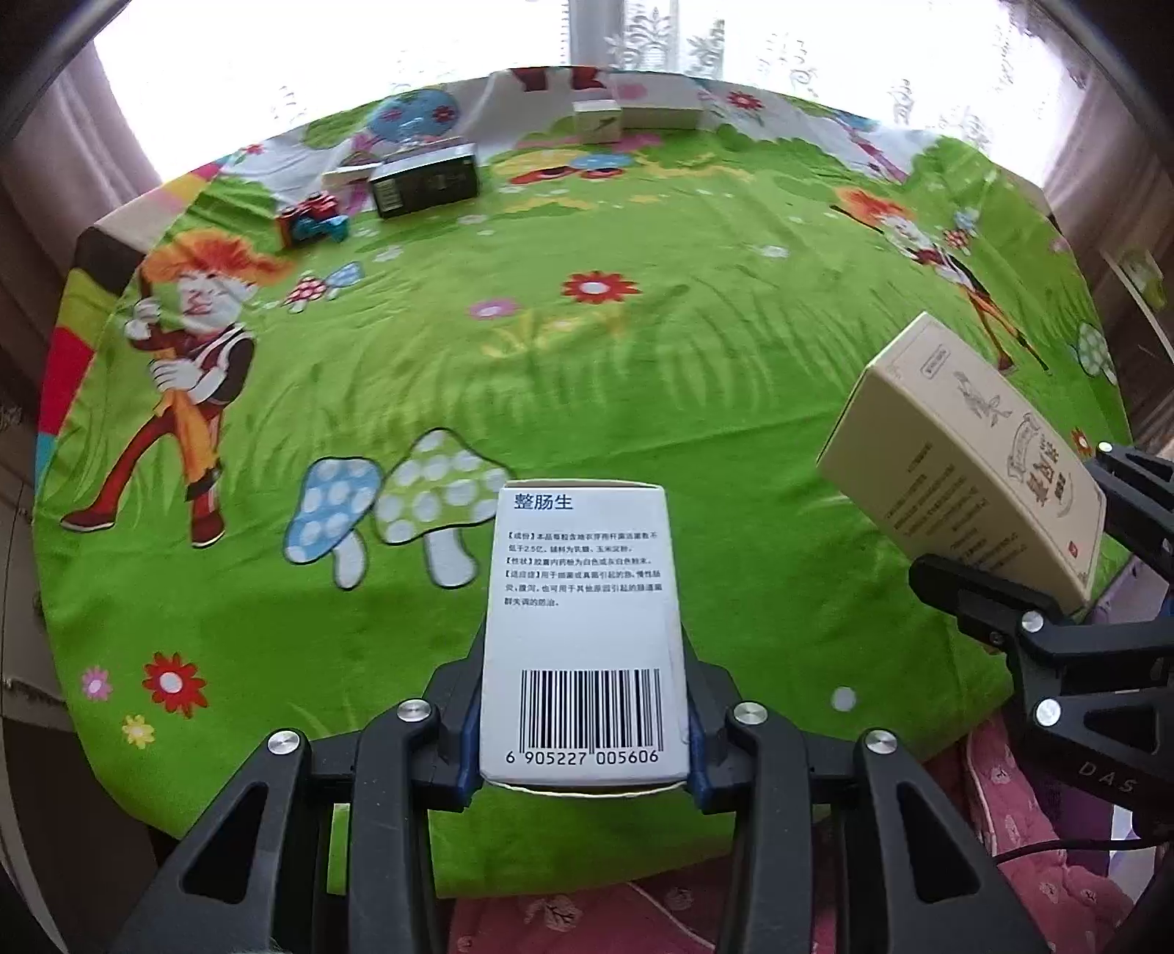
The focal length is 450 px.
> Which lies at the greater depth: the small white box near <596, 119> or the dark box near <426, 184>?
It would be the small white box.
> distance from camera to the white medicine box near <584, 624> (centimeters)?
It's roughly 8.8 centimeters from the lens.
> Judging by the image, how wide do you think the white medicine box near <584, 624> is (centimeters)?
Just about 4.0 centimeters.
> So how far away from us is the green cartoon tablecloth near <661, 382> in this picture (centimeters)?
Its depth is about 19.3 centimeters.
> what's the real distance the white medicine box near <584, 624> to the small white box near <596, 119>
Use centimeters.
Close to 44.9 centimeters.
